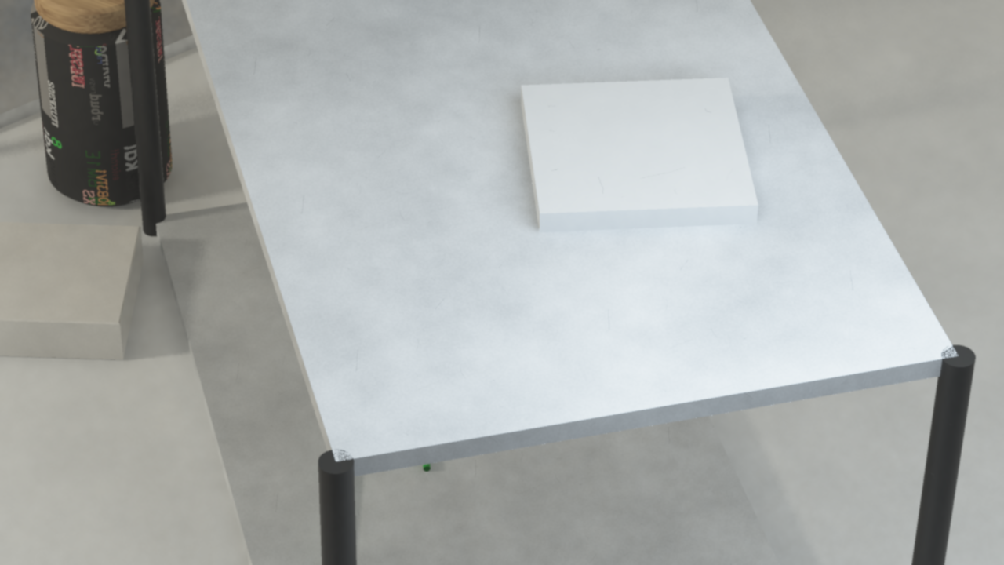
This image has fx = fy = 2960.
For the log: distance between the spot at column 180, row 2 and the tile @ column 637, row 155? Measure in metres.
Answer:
0.61 m
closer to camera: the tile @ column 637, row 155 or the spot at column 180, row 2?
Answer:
the tile @ column 637, row 155
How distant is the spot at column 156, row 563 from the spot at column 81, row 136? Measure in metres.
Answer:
0.28 m
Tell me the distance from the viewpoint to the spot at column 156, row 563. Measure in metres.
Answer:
1.39 m
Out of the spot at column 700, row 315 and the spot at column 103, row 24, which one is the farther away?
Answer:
the spot at column 103, row 24
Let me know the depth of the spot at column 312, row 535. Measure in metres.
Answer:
1.40 m
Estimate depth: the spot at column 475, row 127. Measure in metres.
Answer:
1.22 m
